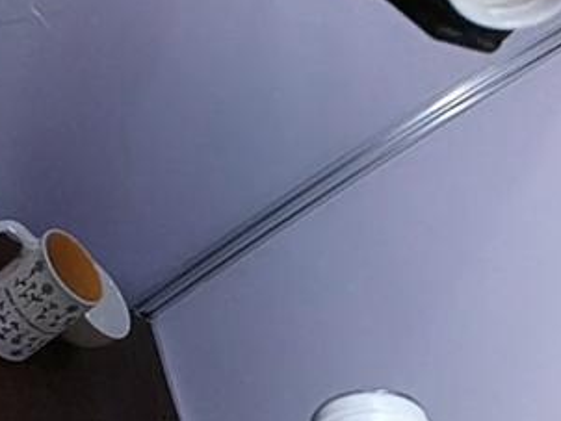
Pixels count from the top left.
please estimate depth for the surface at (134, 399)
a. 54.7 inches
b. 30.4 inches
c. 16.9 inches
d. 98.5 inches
b. 30.4 inches
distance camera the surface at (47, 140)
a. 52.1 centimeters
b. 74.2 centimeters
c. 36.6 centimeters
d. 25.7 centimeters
b. 74.2 centimeters
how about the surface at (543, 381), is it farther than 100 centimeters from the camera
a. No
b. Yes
a. No
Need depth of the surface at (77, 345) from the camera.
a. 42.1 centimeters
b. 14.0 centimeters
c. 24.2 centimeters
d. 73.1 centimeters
d. 73.1 centimeters
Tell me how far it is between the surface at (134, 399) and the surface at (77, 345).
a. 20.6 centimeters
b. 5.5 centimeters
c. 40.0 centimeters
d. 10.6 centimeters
d. 10.6 centimeters
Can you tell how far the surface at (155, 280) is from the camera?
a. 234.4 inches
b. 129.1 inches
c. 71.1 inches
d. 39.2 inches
d. 39.2 inches
